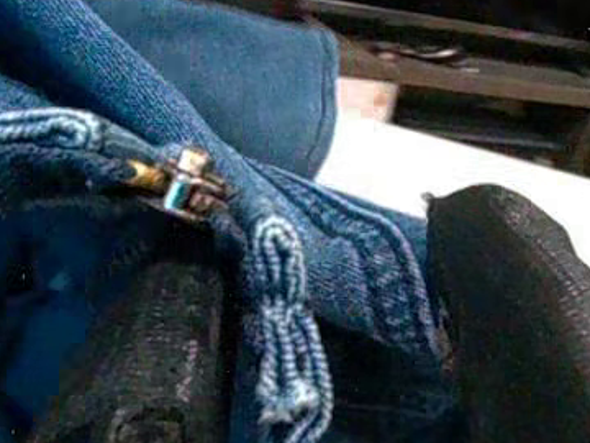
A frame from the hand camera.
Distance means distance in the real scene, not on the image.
Operator: What's the straight distance from the point at (315, 378) over to the point at (579, 284)? Tell me briefly.
Robot: Roughly 3.0 cm in a straight line.
Operator: Measure the straight-line distance from the point at (138, 112) to the point at (338, 227). Tell me briefly.
Robot: Just about 3.6 cm.
Operator: What distance separates the point at (315, 378) from the camera? Tell me briefly.
Robot: Estimated at 7.5 cm.
Operator: Give me the range from the camera to the point at (579, 284). Tell me briefly.
Robot: Close to 7.1 cm.
